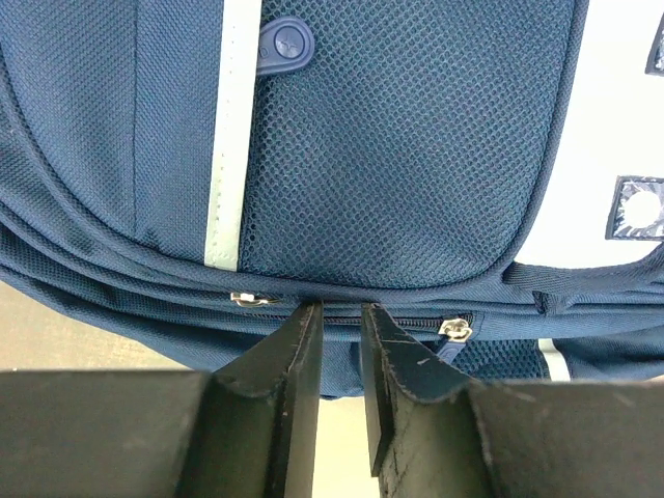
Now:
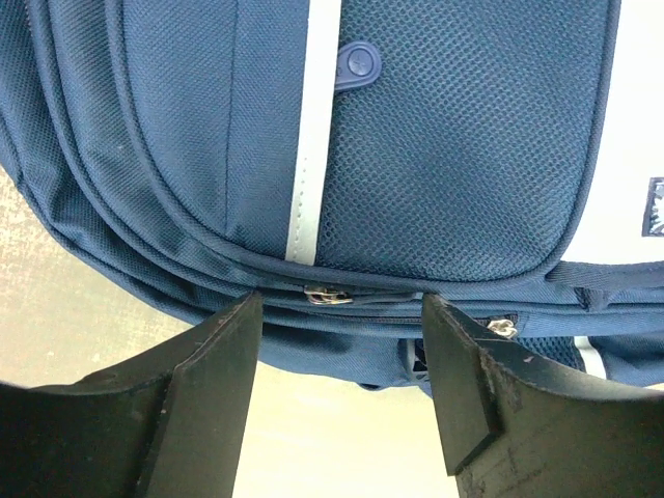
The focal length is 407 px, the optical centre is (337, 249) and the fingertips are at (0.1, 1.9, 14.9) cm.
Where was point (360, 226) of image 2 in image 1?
[289, 229]
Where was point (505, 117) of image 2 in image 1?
[457, 109]
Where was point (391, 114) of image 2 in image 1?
[327, 103]
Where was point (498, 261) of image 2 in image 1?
[441, 268]
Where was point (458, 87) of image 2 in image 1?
[404, 73]
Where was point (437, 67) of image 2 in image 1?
[380, 50]
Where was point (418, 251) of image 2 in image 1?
[352, 256]
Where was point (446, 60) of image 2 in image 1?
[391, 42]
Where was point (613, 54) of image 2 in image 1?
[580, 40]
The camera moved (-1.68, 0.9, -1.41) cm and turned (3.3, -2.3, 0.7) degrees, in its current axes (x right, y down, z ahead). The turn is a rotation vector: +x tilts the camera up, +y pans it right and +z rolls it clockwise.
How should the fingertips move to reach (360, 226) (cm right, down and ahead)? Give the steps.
Same point in image 1: (289, 229)
Lens distortion: small
Without the rotation = (289, 229) rotated by (-3.3, 2.3, -0.7) degrees = (305, 253)
Disparity in x = 305 - 360 = -55 px
Pixels from centre = 305 - 337 = -32 px
Depth = (focal length * move right - pixels from centre * move ahead) / disparity = (407 * (-1.68) - (-32) * (-1.41)) / (-55) = (-683.76 - 45.12) / (-55) = -728.88 / (-55) = 13.3 cm
Right of the camera = (x - centre x) * depth / focal length = (360 - 337) * 13.3 / 407 = 0.8 cm
Down from the camera = (y - centre y) * depth / focal length = (226 - 249) * 13.3 / 407 = -0.8 cm
Offset = (right, down, depth) - fingertips = (0.8, -0.8, 13.3) - (0.1, 1.9, 14.9) = (0.7, -2.7, -1.6) cm
Would closing now pinch that exact spot? no
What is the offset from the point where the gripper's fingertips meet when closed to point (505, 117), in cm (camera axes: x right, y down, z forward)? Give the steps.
Same point in image 1: (457, 109)
Lens distortion: small
Without the rotation = (457, 109) rotated by (-3.3, 2.3, -0.7) degrees = (471, 132)
Disparity in x = 471 - 505 = -34 px
Pixels from centre = 471 - 337 = 134 px
Depth = (focal length * move right - pixels from centre * move ahead) / disparity = (407 * (-1.68) - 134 * (-1.41)) / (-34) = (-683.76 - (-188.94)) / (-34) = -494.82 / (-34) = 14.6 cm
Right of the camera = (x - centre x) * depth / focal length = (505 - 337) * 14.6 / 407 = 6.0 cm
Down from the camera = (y - centre y) * depth / focal length = (117 - 249) * 14.6 / 407 = -4.7 cm
Offset = (right, down, depth) - fingertips = (6.0, -4.7, 14.6) - (0.1, 1.9, 14.9) = (5.9, -6.6, -0.3) cm
Would closing now pinch that exact spot? no
